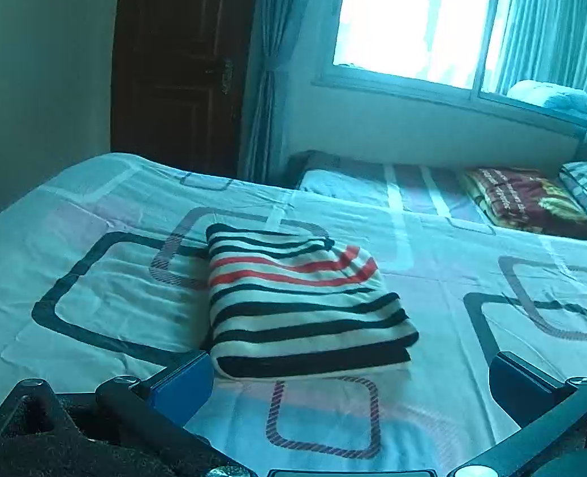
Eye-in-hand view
**Need the closer of point x=214, y=425 and point x=44, y=50 to the camera. Answer in a sentence.**
That would be point x=214, y=425.

**From the camera, how far is point x=359, y=46? Use feet. Answer in a sentence.**
Its depth is about 7.0 ft.

**the depth at point x=509, y=335? Use feet. Answer in a sentence.**
It's 1.7 ft away.

**Estimate how far from the lens point x=368, y=24 is. Use feet. Tell me briefly.**
Around 6.8 ft.

